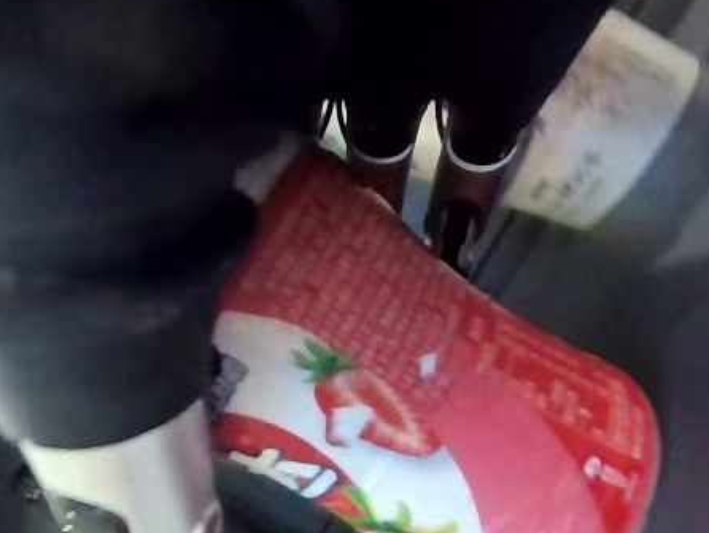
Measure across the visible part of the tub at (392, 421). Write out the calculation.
True span ≈ 5.3 cm
Endpoints: (327, 510), (486, 295)
Span in the image = √((486 − 327)² + (510 − 295)²) = 267 px
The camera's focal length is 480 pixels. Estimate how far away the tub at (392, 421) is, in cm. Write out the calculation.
Distance from the camera = focal length × true span ÷ span in the image = 480 × 5.3 ÷ 267 = 9.5 cm
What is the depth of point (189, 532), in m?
0.08
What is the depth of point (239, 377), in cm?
8.5
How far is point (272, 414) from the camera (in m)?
0.09
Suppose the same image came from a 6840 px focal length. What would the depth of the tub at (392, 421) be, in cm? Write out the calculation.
Distance from the camera = focal length × true span ÷ span in the image = 6840 × 5.3 ÷ 267 = 135.8 cm
